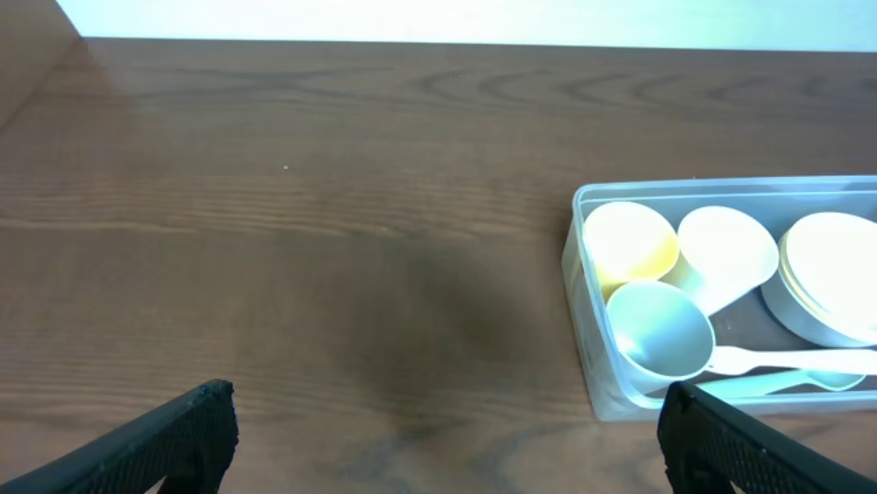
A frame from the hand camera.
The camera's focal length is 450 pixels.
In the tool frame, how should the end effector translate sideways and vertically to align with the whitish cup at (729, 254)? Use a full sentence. To line the gripper up with the whitish cup at (729, 254) in its own frame, it should move 0.229 meters right and 0.088 meters down.
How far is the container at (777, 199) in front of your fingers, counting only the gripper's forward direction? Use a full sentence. The approach-axis offset between the TCP and the container at (777, 199) is 0.307 meters.
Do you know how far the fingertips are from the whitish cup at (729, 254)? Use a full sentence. Right now, the whitish cup at (729, 254) is 0.345 meters from the gripper tips.
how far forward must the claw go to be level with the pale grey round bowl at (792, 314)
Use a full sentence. The axial distance from the jaws to the pale grey round bowl at (792, 314) is 0.249 meters.
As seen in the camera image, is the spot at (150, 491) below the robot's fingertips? Yes.
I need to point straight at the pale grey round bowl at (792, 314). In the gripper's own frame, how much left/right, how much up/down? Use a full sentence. The alignment correction needed for the pale grey round bowl at (792, 314) in the gripper frame is 0.305 meters right and 0.149 meters down.
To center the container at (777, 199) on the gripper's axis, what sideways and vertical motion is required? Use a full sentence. In gripper coordinates, pointing the fingers straight at the container at (777, 199) calls for a shift of 0.303 meters right and 0.064 meters down.
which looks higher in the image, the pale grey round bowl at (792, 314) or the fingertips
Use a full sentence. The pale grey round bowl at (792, 314) is higher in the image.
